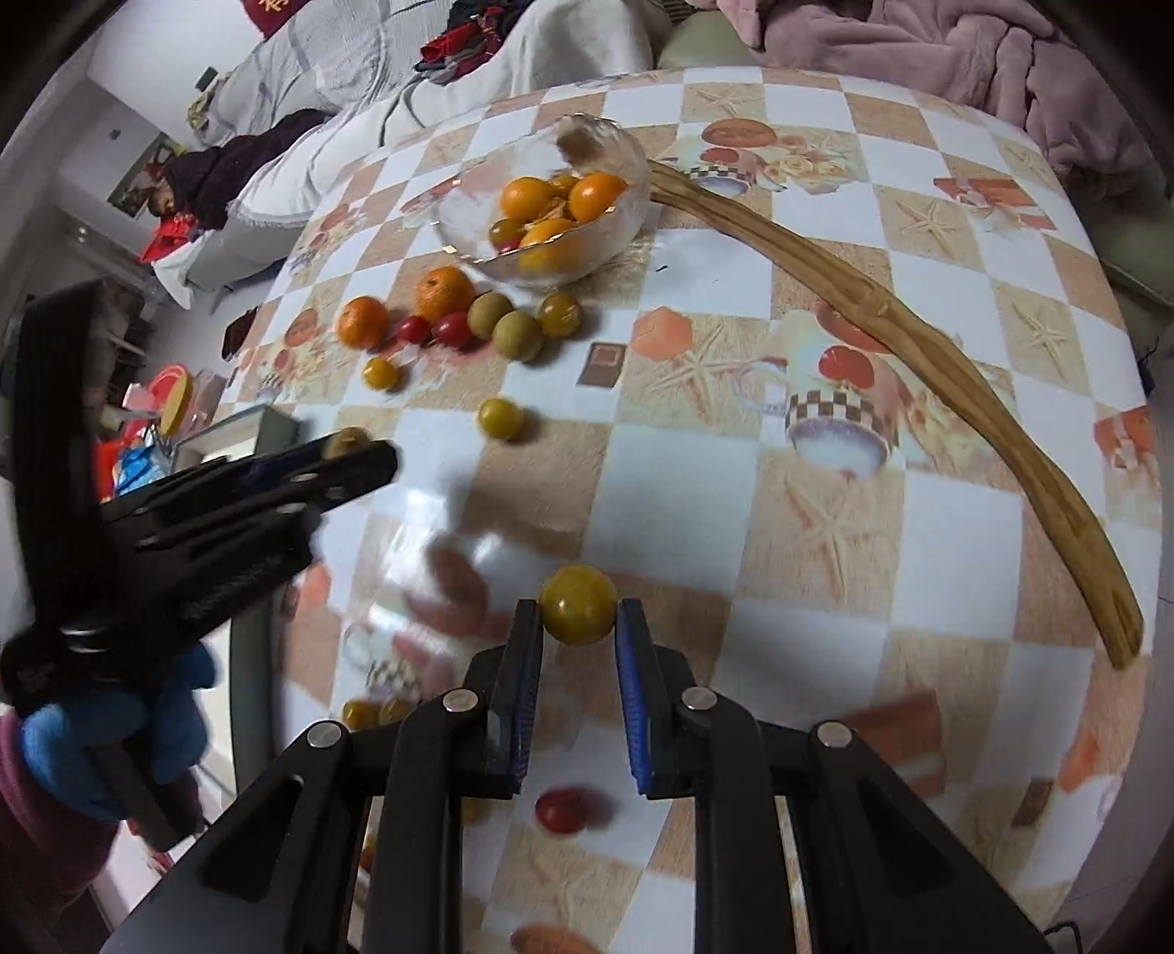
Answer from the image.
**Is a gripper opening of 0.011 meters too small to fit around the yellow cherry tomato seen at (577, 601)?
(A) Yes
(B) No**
(A) Yes

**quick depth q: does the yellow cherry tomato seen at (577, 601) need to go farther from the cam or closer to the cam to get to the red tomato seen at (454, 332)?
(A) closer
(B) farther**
(B) farther

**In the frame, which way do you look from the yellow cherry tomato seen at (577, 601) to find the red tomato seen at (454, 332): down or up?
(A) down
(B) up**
(B) up

